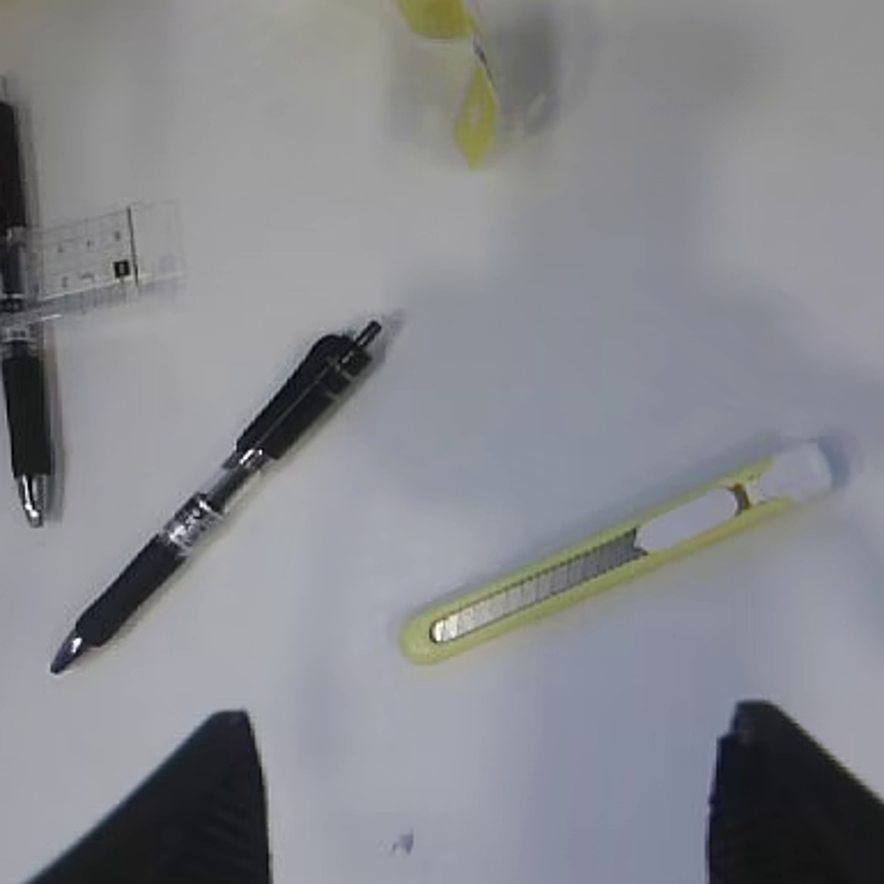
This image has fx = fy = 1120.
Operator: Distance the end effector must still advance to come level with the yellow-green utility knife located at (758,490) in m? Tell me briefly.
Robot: 0.168 metres.
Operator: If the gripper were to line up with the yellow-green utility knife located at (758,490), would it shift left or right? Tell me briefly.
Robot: Right for the yellow-green utility knife located at (758,490).
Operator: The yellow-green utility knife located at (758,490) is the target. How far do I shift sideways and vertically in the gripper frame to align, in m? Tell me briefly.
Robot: You'd move 0.076 metres to the right and 0.046 metres down.
